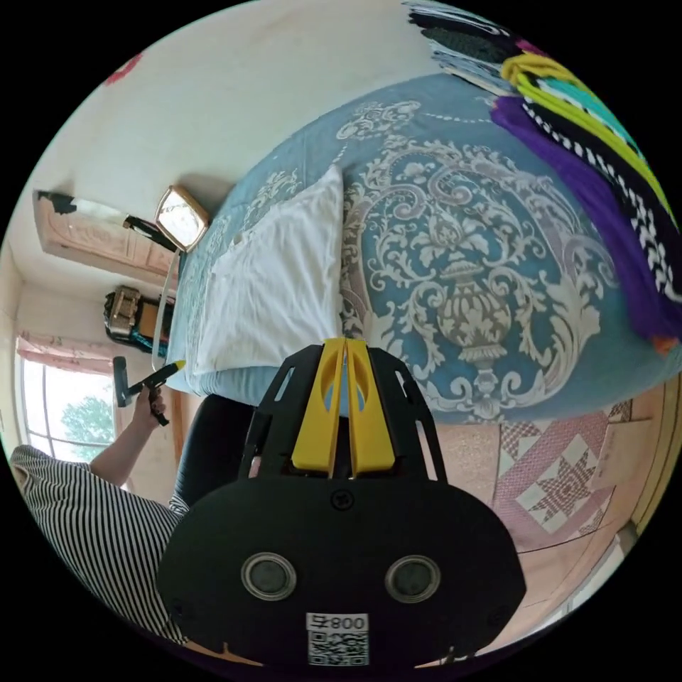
Find the depth of point (499,363). Report lengths in inches. -> 6.6 inches
How far would I have to move to get from point (499,363) to point (464,393) in a straight line? Report lengths in inches. -> 1.9 inches
Next: point (316,255) or point (464,393), which is closer to the camera? -> point (464,393)
What's the distance to point (307,312) from the camera position? Report lengths in inches. -> 12.4 inches
Tell me the distance from the viewpoint to point (211,256). Report lengths in inches. -> 30.9 inches
Which lies at the greater depth: point (474,285) or point (228,256)? -> point (228,256)
Find the real distance, not the image one, between point (228,256) and point (307,312). Report lengths in inches. -> 20.7 inches
Work out how far point (211,256) is from point (474,285). Report lengths in inches. -> 41.5 inches
